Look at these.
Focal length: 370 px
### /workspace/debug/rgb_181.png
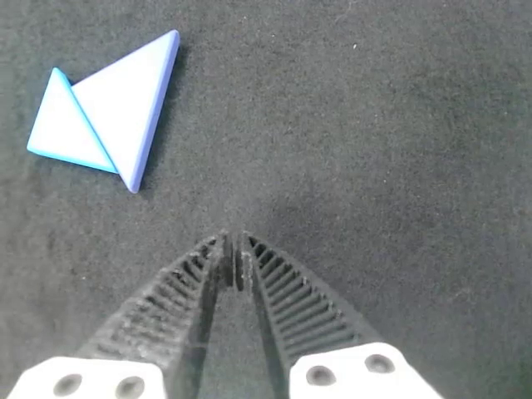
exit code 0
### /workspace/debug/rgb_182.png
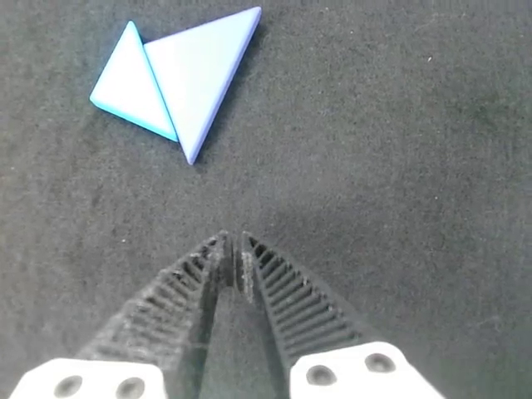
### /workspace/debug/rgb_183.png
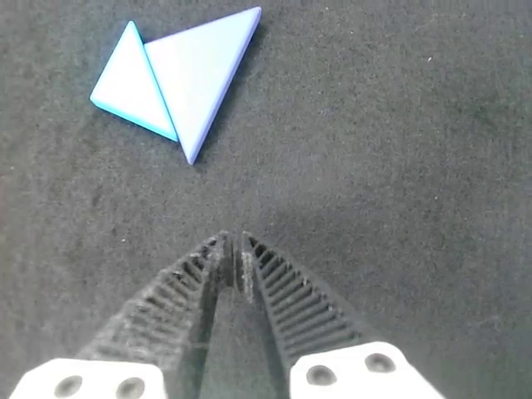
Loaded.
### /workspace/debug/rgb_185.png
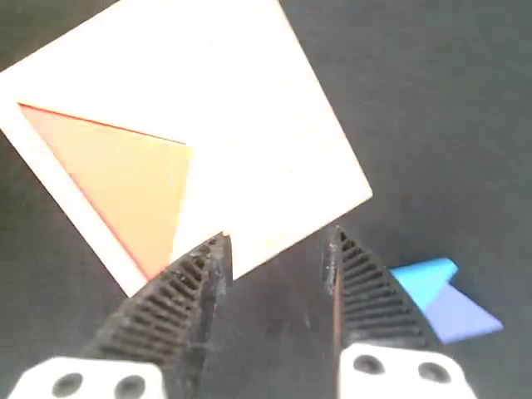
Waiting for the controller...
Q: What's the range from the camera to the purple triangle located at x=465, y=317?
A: 0.208m.
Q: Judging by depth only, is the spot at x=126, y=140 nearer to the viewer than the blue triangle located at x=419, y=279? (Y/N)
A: Y.
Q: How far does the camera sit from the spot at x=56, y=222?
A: 0.171m.
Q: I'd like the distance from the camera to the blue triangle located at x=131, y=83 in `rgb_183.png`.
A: 0.142m.
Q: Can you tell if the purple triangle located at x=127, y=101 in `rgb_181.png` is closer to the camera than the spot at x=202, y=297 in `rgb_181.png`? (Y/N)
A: N.
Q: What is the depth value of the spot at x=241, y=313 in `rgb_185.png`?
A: 0.194m.
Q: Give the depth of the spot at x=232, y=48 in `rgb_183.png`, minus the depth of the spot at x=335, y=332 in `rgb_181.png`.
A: 0.059m.
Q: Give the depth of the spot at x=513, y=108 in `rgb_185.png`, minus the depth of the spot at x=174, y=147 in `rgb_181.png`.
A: 0.042m.
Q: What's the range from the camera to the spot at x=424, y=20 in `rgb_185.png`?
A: 0.184m.
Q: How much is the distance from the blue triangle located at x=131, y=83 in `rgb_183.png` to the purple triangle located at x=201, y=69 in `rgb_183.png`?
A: 0.027m.
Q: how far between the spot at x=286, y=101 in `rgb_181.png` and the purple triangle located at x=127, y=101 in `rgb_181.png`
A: 0.065m.
